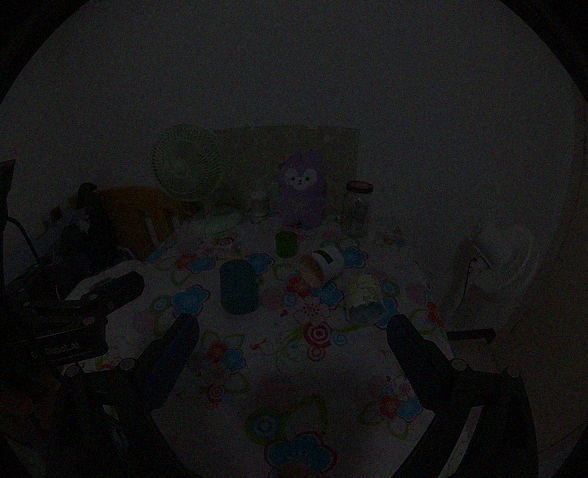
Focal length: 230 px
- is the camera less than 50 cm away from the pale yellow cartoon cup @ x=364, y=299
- yes
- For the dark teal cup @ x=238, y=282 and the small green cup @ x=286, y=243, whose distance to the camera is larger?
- the small green cup
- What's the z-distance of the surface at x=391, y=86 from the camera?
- 47.2 cm
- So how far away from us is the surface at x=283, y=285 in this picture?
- 44.9 cm
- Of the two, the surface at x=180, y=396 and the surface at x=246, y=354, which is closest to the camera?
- the surface at x=180, y=396
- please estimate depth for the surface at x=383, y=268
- 48.6 cm
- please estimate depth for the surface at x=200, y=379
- 27.4 cm
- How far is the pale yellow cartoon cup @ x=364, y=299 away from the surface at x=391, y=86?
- 58.5 cm
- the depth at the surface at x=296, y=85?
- 51.9 cm
